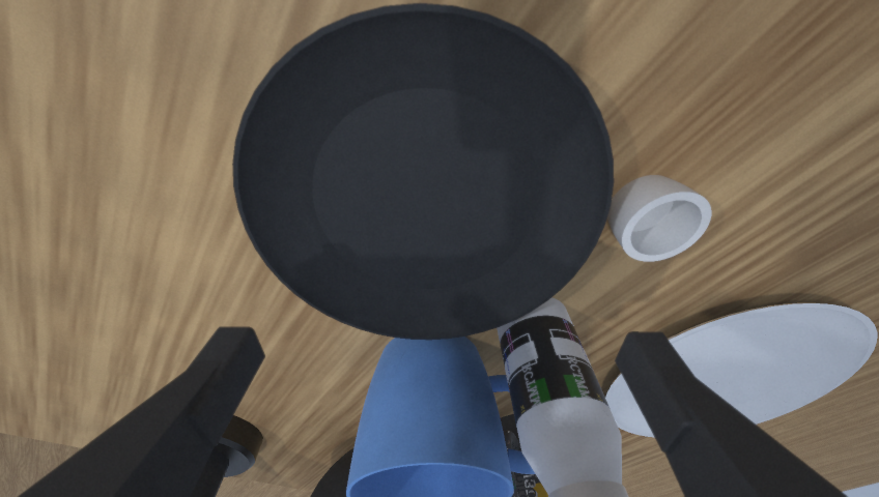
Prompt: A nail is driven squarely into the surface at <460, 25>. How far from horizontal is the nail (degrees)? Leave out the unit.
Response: 46

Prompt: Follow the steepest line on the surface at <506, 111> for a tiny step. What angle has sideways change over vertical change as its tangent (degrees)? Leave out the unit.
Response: 68

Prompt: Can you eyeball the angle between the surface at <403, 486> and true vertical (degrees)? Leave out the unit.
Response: 1

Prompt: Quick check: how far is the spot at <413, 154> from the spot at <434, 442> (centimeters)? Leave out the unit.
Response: 12.4

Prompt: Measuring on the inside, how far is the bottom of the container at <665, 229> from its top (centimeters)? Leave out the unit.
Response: 1.7

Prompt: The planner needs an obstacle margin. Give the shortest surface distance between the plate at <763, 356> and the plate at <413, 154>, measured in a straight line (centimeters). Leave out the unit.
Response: 9.3

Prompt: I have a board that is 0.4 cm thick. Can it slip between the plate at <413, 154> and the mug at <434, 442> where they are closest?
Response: yes

